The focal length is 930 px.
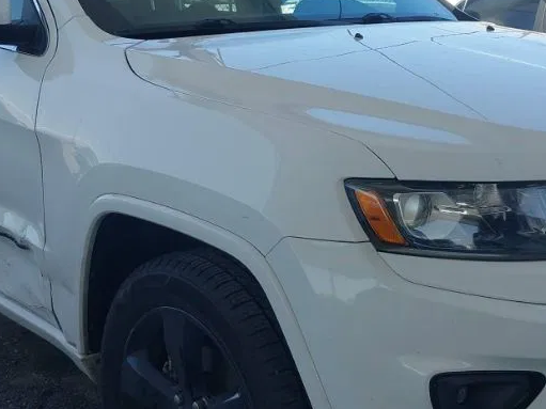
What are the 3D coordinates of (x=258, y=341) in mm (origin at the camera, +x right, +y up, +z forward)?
(-31, -287, 1959)

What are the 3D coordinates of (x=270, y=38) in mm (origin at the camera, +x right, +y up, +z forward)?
(-6, 472, 2628)

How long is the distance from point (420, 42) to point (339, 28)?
0.30 m

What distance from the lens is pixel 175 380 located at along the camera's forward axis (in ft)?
7.54

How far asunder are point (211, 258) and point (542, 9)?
5.71m

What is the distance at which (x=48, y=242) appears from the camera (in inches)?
104

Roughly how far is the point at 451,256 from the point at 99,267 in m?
1.10

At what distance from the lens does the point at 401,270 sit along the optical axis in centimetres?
180

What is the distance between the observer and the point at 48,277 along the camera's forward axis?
8.84ft

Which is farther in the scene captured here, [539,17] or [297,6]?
[539,17]

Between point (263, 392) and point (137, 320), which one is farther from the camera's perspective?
point (137, 320)

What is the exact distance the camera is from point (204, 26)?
2.75 m

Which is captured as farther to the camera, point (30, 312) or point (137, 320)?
point (30, 312)

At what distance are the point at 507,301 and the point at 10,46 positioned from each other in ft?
5.79

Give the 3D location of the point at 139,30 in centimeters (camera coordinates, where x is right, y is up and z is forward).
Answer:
(-38, 50, 264)

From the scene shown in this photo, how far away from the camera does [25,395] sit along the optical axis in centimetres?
352

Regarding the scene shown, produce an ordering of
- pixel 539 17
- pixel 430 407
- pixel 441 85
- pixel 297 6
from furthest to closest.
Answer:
1. pixel 539 17
2. pixel 297 6
3. pixel 441 85
4. pixel 430 407

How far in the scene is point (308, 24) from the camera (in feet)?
9.52

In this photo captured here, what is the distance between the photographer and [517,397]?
5.95 feet

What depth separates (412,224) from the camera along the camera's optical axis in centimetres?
184

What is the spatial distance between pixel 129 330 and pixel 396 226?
864mm

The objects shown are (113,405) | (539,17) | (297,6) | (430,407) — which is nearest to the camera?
(430,407)

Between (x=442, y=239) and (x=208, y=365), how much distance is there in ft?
2.28
